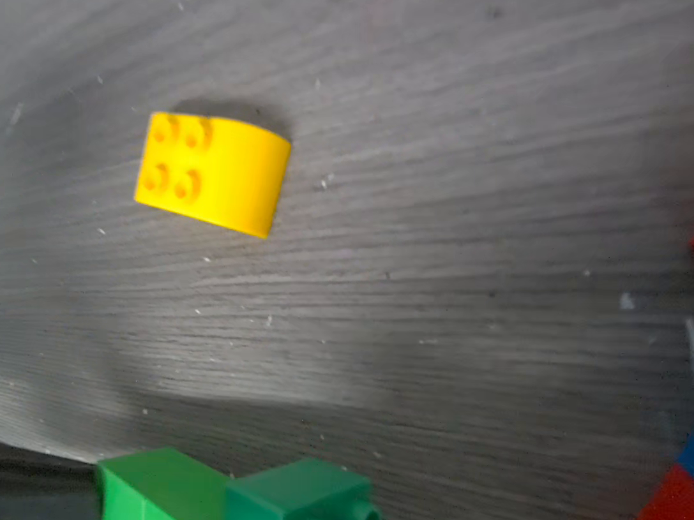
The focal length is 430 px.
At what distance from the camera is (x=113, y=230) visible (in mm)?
180

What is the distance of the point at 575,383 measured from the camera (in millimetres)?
111

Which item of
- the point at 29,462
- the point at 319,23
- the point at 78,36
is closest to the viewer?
the point at 29,462

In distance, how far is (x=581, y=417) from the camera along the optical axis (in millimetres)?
110

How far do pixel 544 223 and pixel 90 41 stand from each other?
0.693 ft

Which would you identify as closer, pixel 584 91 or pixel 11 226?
pixel 584 91

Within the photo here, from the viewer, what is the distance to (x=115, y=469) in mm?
122

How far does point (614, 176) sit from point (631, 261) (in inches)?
0.72

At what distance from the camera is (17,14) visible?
0.23 m

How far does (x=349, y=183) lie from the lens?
0.453ft

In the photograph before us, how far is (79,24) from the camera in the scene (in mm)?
205

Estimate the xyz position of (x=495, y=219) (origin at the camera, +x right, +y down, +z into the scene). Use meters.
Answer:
(0.035, -0.009, 0.122)

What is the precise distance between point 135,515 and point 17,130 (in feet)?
0.73

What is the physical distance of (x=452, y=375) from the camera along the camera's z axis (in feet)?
0.40

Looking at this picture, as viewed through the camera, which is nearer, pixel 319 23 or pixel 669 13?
pixel 669 13

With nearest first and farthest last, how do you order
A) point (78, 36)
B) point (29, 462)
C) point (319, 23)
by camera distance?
point (29, 462), point (319, 23), point (78, 36)

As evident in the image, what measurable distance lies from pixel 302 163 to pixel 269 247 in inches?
1.10

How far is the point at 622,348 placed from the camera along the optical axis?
109 millimetres

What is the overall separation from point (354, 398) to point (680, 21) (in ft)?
0.36

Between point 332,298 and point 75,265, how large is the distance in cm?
13.9

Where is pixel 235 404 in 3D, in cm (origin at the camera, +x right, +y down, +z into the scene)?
(-4.0, 4.8, 14.6)

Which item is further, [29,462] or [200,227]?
[200,227]

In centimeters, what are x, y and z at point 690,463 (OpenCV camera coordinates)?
(6.3, 3.7, 9.5)
